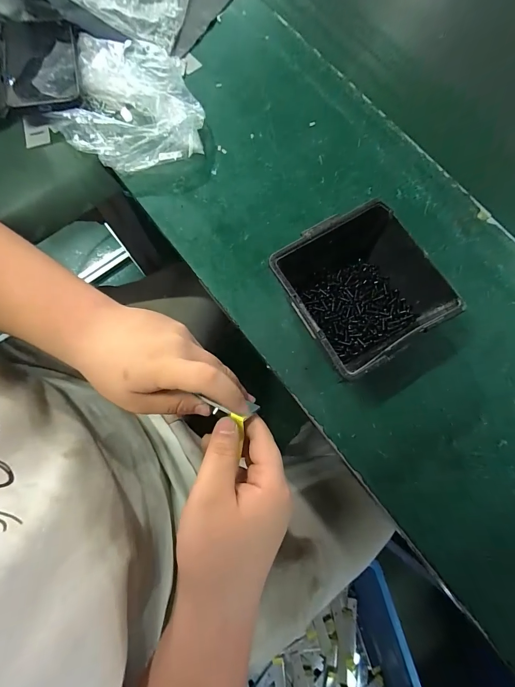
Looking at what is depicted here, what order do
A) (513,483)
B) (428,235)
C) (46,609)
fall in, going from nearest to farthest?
(46,609) < (513,483) < (428,235)

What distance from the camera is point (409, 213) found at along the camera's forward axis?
343 millimetres

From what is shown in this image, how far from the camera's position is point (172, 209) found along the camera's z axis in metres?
0.341

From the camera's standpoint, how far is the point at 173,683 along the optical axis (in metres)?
0.185

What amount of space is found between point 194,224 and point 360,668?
1.146 m

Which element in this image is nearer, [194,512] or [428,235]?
[194,512]

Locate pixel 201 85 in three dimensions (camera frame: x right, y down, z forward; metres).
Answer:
(-0.065, -0.303, 0.378)

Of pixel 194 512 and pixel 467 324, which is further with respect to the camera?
pixel 467 324

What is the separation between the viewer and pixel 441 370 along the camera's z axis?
0.303 metres

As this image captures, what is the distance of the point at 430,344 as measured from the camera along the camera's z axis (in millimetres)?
304

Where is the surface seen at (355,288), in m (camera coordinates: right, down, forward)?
(0.094, -0.053, 0.309)

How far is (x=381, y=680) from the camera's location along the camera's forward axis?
2.741 ft

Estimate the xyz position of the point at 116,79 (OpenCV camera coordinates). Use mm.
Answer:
(-151, -282, 345)

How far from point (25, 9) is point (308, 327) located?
51.8 centimetres

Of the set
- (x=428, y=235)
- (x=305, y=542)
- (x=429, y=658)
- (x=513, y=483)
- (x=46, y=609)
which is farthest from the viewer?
(x=429, y=658)

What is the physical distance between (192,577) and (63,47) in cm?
61.1

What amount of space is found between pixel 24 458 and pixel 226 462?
14.3 centimetres

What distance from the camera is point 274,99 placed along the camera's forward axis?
0.372 m

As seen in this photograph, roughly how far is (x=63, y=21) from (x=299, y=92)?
0.973ft

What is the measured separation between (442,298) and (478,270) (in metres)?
0.082

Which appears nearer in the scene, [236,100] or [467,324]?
[467,324]

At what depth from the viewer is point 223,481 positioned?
21.2 centimetres

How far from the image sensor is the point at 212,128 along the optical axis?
364 millimetres
